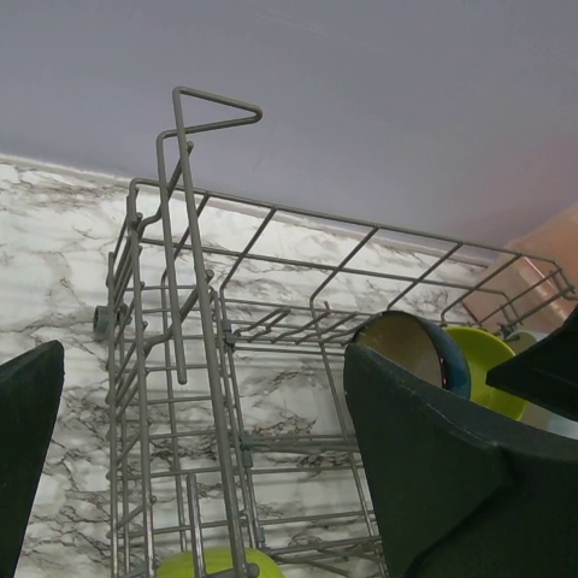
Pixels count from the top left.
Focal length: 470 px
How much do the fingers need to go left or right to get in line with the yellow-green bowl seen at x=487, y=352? Right 262 millimetres.
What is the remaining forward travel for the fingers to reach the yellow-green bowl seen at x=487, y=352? 168 millimetres.
